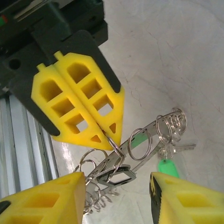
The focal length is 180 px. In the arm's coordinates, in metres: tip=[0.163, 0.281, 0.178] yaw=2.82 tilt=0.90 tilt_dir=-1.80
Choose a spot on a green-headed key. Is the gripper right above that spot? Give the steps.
Green-headed key: pixel (168, 166)
Where the gripper would land: (132, 191)
Offset right in the image ≈ 0.049 m
Offset up in the image ≈ 0.028 m
Image right, in the arm's axes = (cos(yaw), sin(yaw)) = (cos(2.82), sin(2.82)) = (-0.949, 0.316)
Image up, in the arm's axes = (-sin(yaw), cos(yaw)) = (-0.316, -0.949)
Move = offset right × image right + offset up × image up = 0.049 × (-0.949, 0.316) + 0.028 × (-0.316, -0.949) = (-0.055, -0.011) m
Target = tip + move = (0.163, 0.281) + (-0.055, -0.011) = (0.108, 0.270) m
Distance to move = √((-0.055)² + (-0.011)²) = 0.056 m
Lined up (within 0.02 m)? 0.056 ≥ 0.02, so no
